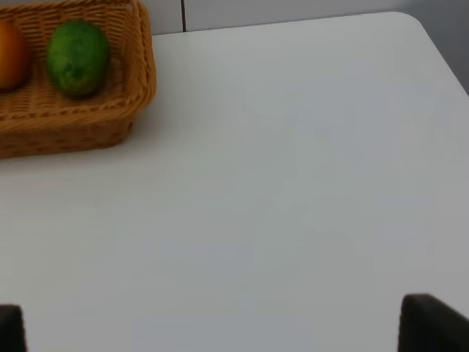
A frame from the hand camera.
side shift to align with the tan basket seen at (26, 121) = left by 13 cm
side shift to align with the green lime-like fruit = left by 10 cm
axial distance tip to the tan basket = 33 cm
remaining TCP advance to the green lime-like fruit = 40 cm
